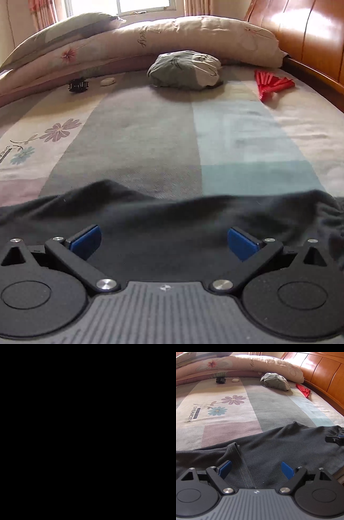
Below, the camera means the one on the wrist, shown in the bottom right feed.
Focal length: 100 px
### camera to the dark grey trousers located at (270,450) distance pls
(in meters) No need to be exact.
0.22m

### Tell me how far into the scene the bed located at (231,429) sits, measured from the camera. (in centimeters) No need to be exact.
27cm

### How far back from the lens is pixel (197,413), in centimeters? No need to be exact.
31cm

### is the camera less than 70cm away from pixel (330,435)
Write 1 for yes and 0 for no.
1

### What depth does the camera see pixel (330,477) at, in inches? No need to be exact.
3in

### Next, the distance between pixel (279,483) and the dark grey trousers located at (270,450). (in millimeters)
81mm

